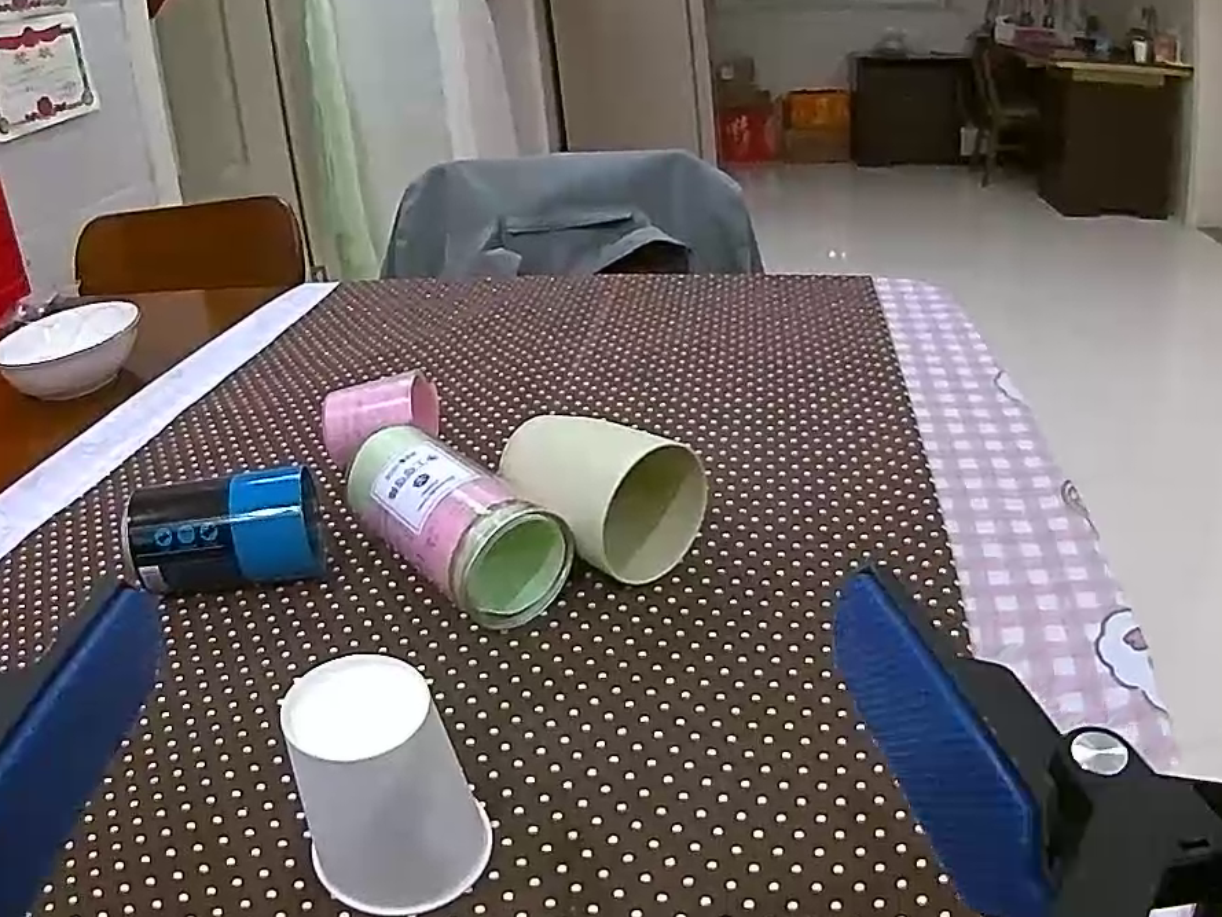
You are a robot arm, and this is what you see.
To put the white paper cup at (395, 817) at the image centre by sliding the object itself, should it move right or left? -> right
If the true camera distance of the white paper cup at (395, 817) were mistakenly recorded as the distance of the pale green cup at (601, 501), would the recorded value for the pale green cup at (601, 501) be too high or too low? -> too low
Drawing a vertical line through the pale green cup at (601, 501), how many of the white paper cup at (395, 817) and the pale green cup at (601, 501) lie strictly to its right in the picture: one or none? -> none
